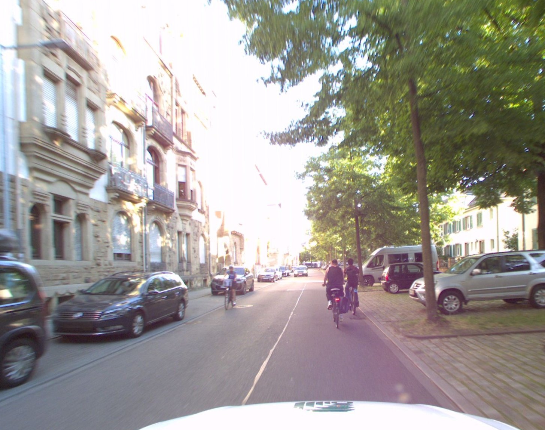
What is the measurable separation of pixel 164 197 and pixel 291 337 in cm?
1374

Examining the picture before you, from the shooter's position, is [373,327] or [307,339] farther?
[373,327]

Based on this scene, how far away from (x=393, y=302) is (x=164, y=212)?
518 inches

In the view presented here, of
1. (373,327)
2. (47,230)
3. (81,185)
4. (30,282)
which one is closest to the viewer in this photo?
(30,282)

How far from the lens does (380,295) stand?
15543 millimetres

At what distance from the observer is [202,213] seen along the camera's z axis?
27.0 meters

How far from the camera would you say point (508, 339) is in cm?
591

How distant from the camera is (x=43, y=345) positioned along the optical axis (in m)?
5.90

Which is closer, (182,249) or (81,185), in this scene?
(81,185)

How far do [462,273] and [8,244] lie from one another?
9910 mm

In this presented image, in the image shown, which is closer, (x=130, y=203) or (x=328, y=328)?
(x=328, y=328)

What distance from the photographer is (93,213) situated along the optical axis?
1428cm

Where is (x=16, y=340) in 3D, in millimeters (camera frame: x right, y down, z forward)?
(-3485, 1747, 5324)

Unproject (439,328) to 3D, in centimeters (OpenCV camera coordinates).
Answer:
(353, 234, 702)

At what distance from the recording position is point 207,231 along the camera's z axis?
2792cm

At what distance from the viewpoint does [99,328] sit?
808cm

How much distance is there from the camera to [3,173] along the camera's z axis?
415 inches

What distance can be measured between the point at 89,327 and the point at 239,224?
95.8ft

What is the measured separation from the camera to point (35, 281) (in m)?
5.94

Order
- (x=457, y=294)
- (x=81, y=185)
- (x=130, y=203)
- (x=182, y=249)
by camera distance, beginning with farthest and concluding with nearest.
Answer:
(x=182, y=249) > (x=130, y=203) > (x=81, y=185) > (x=457, y=294)

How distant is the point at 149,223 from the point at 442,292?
557 inches

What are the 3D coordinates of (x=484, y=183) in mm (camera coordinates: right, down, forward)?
(10328, -1548, 16770)

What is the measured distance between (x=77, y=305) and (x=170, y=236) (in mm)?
12887
